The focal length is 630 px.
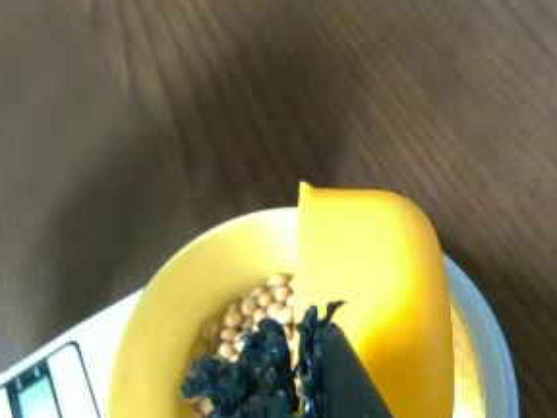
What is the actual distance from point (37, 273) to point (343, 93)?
188mm

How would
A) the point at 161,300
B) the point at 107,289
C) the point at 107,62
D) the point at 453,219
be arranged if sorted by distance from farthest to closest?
1. the point at 107,62
2. the point at 107,289
3. the point at 453,219
4. the point at 161,300

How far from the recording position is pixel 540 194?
28.7 centimetres

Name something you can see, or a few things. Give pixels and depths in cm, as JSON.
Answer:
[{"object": "bowl", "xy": [132, 374], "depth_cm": 21.7}, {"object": "scoop", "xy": [380, 297], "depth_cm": 12.6}]

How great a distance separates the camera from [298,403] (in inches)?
3.07

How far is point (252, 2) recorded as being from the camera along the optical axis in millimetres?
374

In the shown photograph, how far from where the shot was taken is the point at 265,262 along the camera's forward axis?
238 millimetres

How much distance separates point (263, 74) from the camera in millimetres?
350

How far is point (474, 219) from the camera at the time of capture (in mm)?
290

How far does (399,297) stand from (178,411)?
0.428ft

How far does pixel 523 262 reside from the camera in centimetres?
27.8

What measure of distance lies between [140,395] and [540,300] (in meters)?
0.17

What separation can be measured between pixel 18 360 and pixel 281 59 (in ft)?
0.69

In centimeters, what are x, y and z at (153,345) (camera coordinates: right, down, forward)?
(-4.4, 4.7, 22.5)

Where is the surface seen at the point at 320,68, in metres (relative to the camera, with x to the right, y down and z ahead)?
(0.023, -0.078, 0.343)

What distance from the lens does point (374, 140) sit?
318 mm

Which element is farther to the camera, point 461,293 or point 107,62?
point 107,62

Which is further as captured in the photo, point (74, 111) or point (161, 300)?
point (74, 111)
